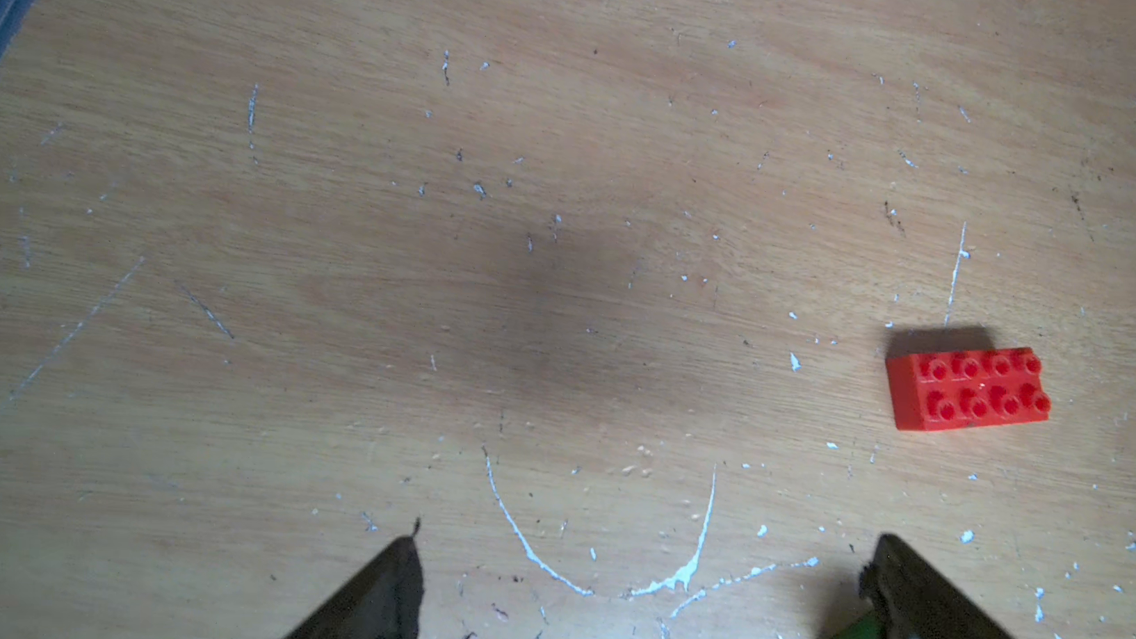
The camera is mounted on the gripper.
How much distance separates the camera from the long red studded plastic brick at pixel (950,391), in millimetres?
~212 millimetres
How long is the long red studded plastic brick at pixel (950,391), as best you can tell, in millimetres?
~68 millimetres
